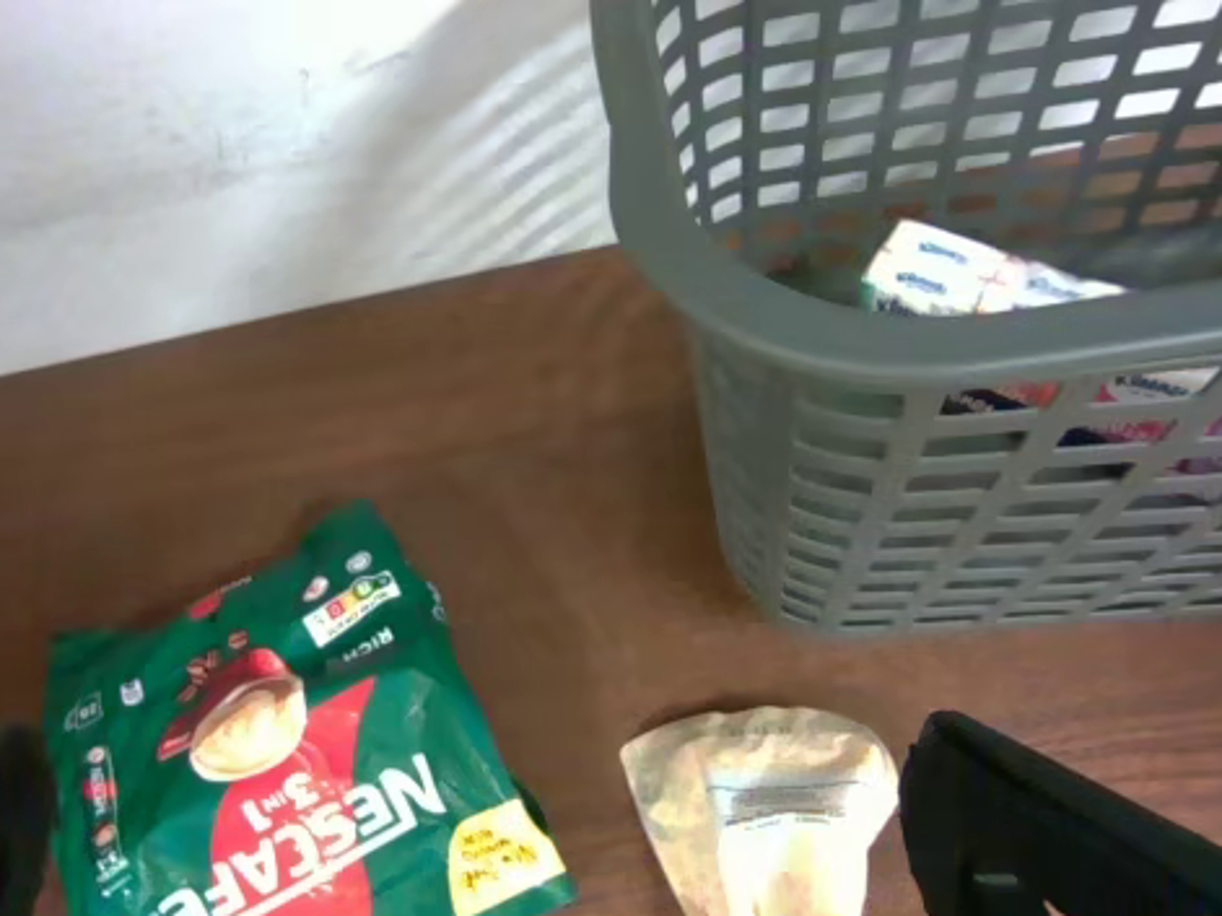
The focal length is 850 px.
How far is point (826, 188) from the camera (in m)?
0.471
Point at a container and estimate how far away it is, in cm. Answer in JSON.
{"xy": [966, 494], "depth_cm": 26.1}
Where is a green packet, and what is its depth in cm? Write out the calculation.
Location: (291, 766)
Edges: (66, 884), (474, 698)
Span in the image = √((474 − 66)² + (884 − 698)²) = 448 px
Actual span ≈ 19.0 cm
Depth = focal length × actual span ÷ span in the image = 850 × 19.0 ÷ 448 = 36.0 cm
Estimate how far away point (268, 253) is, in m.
0.591
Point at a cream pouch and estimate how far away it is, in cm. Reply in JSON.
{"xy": [771, 805], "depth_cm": 34.4}
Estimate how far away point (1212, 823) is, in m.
0.354
